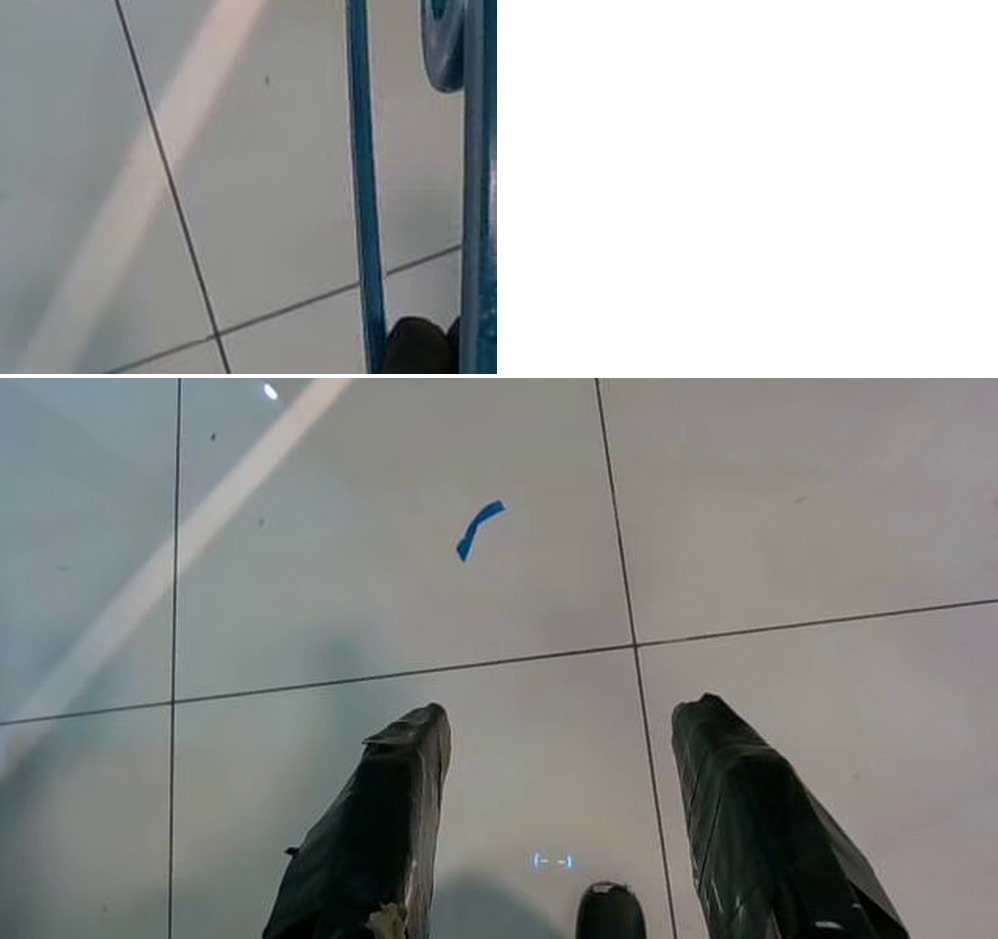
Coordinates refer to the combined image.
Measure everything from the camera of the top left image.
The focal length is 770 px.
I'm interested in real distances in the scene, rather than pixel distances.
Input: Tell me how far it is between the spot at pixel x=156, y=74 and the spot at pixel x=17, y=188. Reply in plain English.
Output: The distance of the spot at pixel x=156, y=74 from the spot at pixel x=17, y=188 is about 6.6in.
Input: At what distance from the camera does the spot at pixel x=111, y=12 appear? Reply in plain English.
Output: The camera sees the spot at pixel x=111, y=12 at a depth of 30.1in.
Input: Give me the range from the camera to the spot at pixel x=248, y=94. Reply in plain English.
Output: The distance from the camera to the spot at pixel x=248, y=94 is 28.1in.
